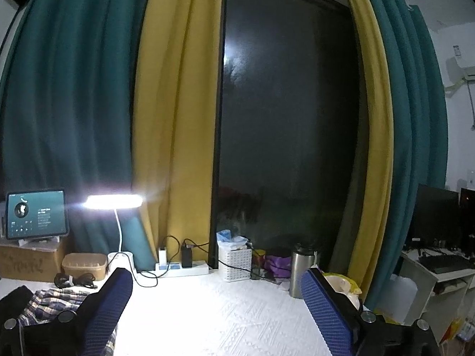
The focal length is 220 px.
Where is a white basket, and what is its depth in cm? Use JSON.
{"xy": [240, 258], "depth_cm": 70.6}
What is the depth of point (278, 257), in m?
0.796
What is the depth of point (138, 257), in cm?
73.2
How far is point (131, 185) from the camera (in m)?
0.606
